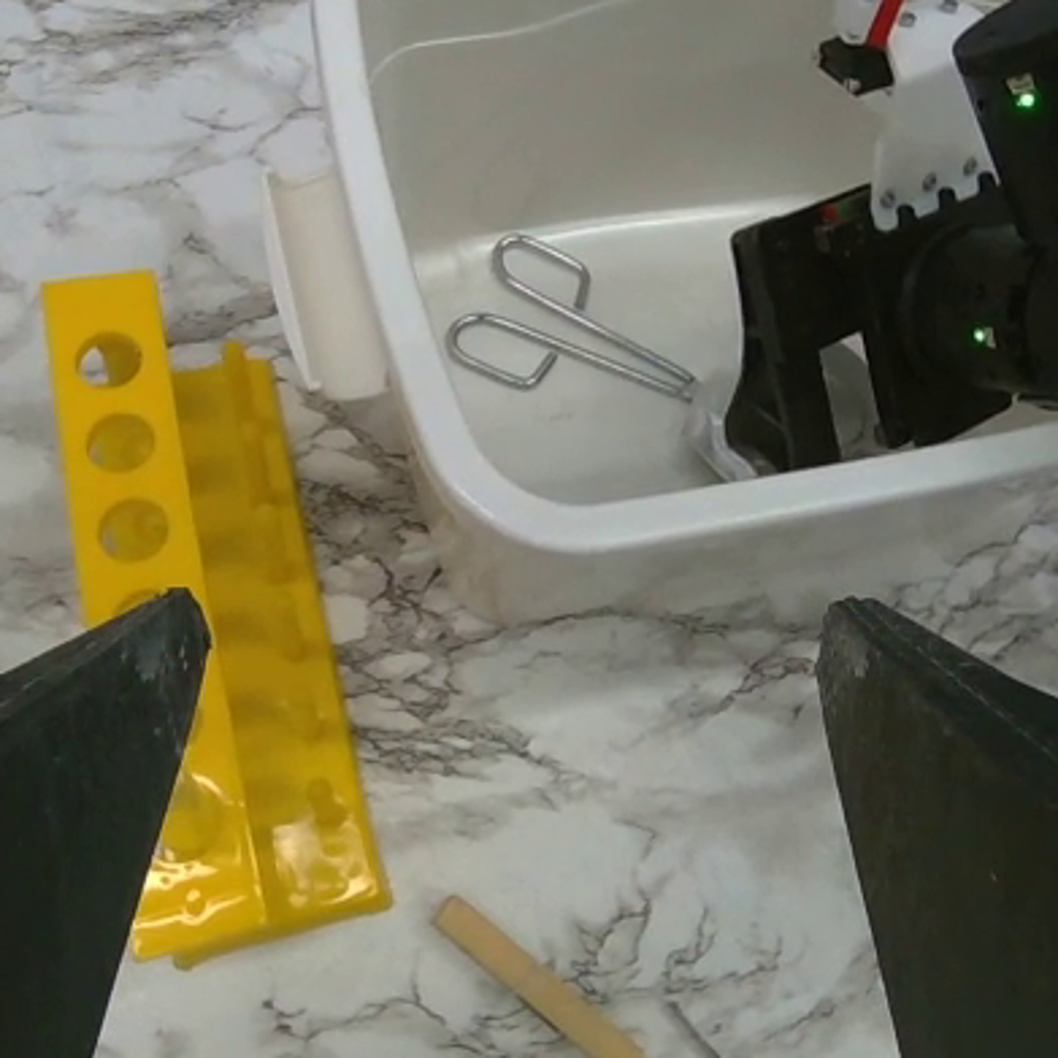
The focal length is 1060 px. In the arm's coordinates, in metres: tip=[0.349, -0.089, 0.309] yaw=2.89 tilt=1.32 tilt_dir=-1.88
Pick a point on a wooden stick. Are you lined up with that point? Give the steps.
Wooden stick: at (458, 924)
Where the gripper would land if lowered straight down: (400, 854)
Offset right in the image ≈ 0.023 m
Offset up in the image ≈ -0.025 m
Image right, in the arm's axes = (cos(yaw), sin(yaw)) = (cos(2.89), sin(2.89)) = (-0.969, 0.249)
Image up, in the arm's axes = (-sin(yaw), cos(yaw)) = (-0.249, -0.969)
Move = offset right × image right + offset up × image up = 0.023 × (-0.969, 0.249) + (-0.025) × (-0.249, -0.969) = (-0.016, 0.030) m
Target = tip + move = (0.349, -0.089) + (-0.016, 0.030) = (0.333, -0.059) m
Length of the move = √((-0.016)² + 0.030²) = 0.034 m
Lined up (within 0.02 m)? 0.034 ≥ 0.02, so no
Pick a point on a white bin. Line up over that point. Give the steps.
White bin: at (580, 71)
Where the gripper would land if lowered straight down: (400, 854)
Offset right in the image ≈ 0.049 m
Offset up in the image ≈ 0.290 m
Image right, in the arm's axes = (cos(yaw), sin(yaw)) = (cos(2.89), sin(2.89)) = (-0.969, 0.249)
Image up, in the arm's axes = (-sin(yaw), cos(yaw)) = (-0.249, -0.969)
Move = offset right × image right + offset up × image up = 0.049 × (-0.969, 0.249) + 0.290 × (-0.249, -0.969) = (-0.120, -0.269) m
Target = tip + move = (0.349, -0.089) + (-0.120, -0.269) = (0.229, -0.358) m
Length of the move = √((-0.120)² + (-0.269)²) = 0.295 m
Lined up to begin with (within 0.02 m)? 0.295 ≥ 0.02, so no
